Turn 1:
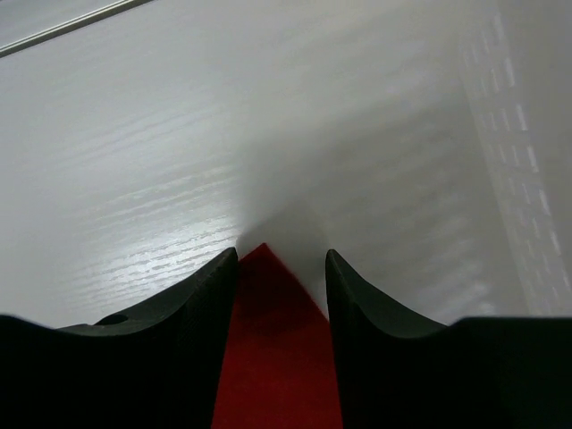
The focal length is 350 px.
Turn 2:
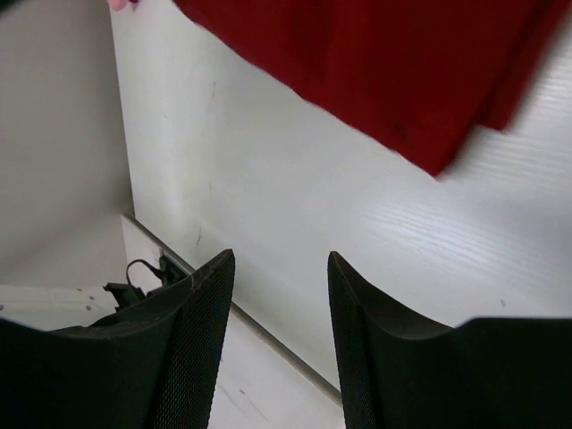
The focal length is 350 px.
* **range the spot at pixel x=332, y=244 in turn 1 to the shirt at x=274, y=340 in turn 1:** 0.051 metres
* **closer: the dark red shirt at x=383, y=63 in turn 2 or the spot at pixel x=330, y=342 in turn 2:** the dark red shirt at x=383, y=63 in turn 2
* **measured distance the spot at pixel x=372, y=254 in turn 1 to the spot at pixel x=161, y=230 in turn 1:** 0.094 metres
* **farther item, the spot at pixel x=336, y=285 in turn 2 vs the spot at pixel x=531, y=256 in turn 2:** the spot at pixel x=531, y=256 in turn 2
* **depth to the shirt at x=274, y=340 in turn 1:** 0.158 metres
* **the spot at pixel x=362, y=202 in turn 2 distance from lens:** 0.307 metres
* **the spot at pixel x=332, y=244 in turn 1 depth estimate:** 0.153 metres
